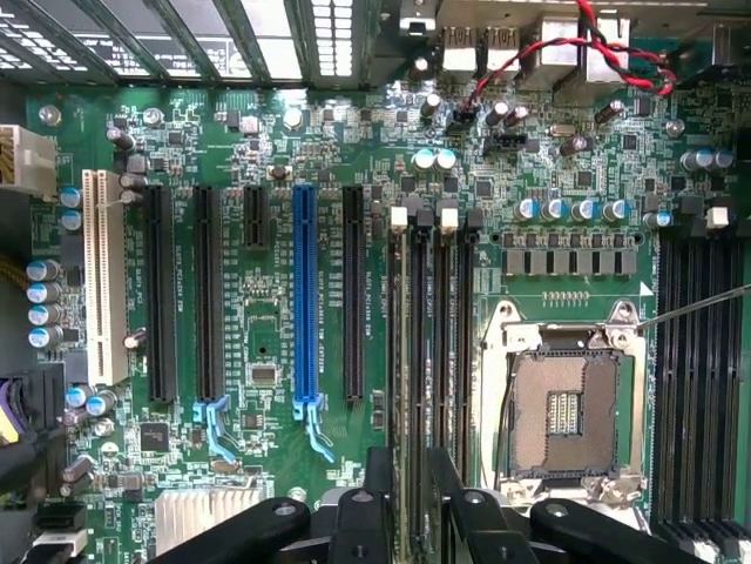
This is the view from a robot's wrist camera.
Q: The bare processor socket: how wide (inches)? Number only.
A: 1.9
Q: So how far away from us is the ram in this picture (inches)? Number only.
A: 8.1
